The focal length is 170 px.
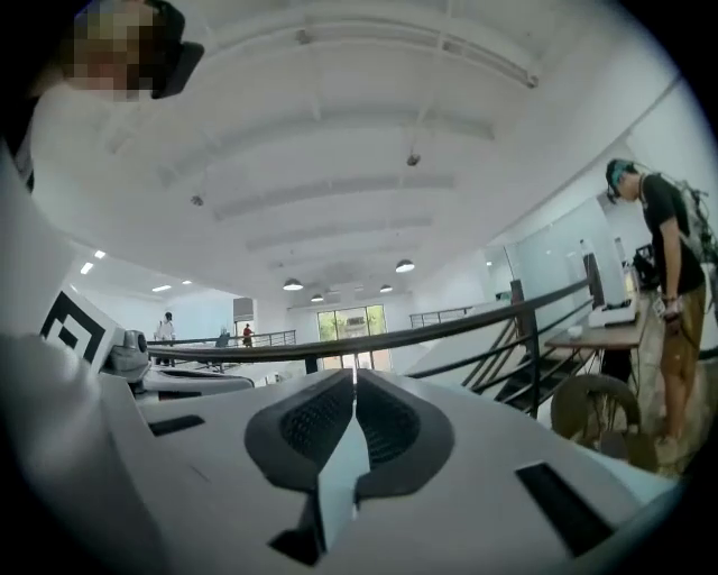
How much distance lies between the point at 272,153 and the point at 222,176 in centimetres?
104.2

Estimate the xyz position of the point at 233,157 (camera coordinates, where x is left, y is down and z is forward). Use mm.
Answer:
(1971, -1998, 1928)

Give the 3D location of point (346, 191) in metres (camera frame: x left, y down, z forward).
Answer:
(0.265, -1.915, 3.224)

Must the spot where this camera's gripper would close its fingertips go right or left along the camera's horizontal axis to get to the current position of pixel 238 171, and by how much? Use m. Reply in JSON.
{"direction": "left", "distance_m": 2.058}

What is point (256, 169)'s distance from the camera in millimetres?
2299

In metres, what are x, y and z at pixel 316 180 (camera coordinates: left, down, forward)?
(0.811, -2.012, 2.919)

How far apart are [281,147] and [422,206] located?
3352mm

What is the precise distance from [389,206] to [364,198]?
0.716 metres

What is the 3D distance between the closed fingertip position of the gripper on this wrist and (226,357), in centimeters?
100.1

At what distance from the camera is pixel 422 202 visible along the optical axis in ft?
12.445

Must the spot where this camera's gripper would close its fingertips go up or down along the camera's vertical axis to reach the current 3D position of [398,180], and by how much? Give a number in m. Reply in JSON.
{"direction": "up", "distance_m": 2.237}

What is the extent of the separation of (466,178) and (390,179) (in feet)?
5.421

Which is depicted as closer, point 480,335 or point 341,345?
point 341,345

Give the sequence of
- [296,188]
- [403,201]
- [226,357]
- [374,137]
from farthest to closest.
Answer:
[403,201]
[296,188]
[374,137]
[226,357]

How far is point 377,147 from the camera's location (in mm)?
2360

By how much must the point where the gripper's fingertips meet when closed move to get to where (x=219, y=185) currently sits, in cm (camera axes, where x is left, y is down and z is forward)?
(258.2, -188.3, 223.5)

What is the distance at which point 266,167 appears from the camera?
234.4 centimetres

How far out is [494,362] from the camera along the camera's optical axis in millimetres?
2156

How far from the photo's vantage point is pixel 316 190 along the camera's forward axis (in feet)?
10.385

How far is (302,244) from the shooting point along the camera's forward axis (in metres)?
4.704

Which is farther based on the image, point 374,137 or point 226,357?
point 374,137

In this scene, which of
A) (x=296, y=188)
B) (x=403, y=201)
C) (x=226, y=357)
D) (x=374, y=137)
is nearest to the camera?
(x=226, y=357)

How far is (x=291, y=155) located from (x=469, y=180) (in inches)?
136.16

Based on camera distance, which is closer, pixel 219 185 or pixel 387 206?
pixel 219 185

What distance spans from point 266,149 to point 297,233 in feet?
7.866

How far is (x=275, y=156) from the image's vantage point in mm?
2181

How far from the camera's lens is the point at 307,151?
222.9cm
